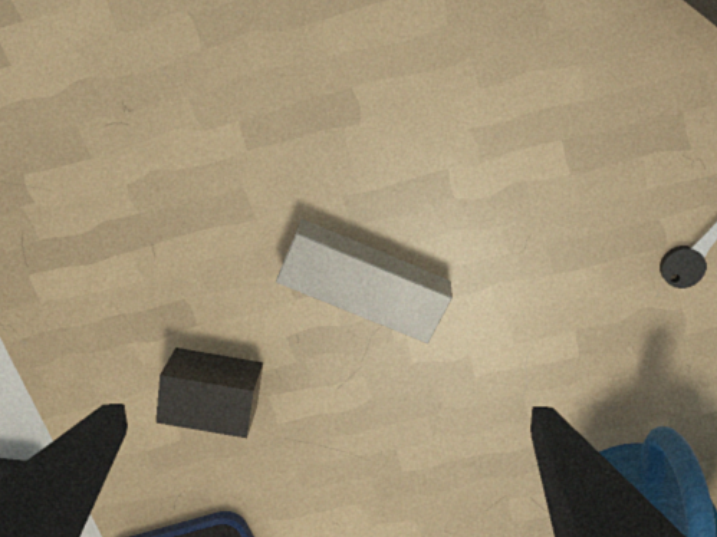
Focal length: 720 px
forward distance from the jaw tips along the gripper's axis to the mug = 146 mm
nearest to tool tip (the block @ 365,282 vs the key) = the block
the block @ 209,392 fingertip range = 205 mm
